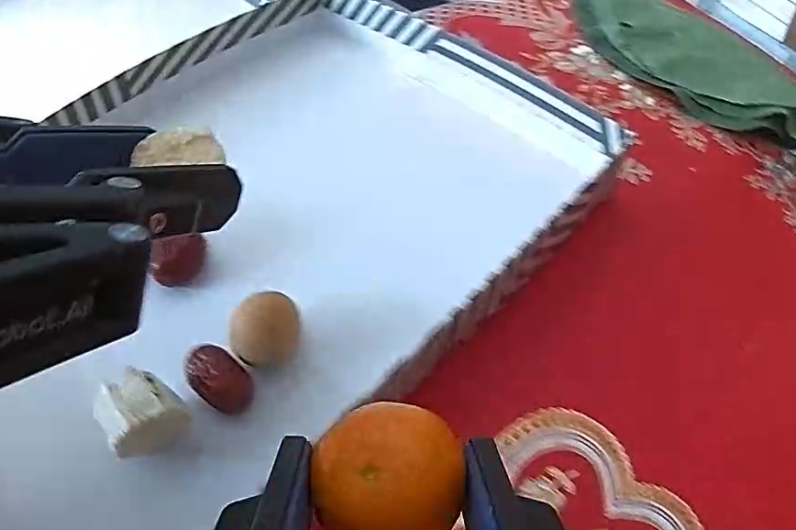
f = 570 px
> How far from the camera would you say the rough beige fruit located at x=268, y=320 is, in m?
Around 0.197 metres.
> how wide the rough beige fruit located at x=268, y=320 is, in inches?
Around 1.0 inches.
